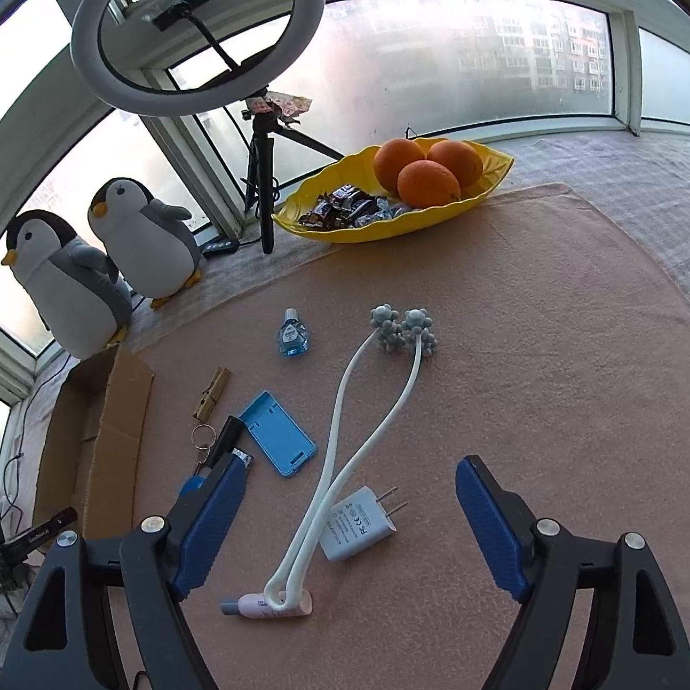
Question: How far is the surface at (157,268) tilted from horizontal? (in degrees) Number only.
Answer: 85

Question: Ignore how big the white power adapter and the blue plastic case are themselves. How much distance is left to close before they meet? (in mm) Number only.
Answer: 55

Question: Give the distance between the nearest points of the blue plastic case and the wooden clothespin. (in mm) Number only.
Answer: 41

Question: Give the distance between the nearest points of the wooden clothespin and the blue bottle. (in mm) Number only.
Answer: 62

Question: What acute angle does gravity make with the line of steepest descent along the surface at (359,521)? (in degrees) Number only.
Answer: 89

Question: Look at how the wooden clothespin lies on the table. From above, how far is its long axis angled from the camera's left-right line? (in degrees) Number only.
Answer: 65

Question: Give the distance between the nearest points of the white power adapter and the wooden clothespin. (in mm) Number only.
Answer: 168

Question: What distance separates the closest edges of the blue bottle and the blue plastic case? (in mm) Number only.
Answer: 38

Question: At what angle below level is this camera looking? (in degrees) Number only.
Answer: 50

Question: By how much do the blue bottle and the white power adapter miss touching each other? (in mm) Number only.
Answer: 146

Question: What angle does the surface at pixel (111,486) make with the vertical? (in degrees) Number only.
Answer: 4

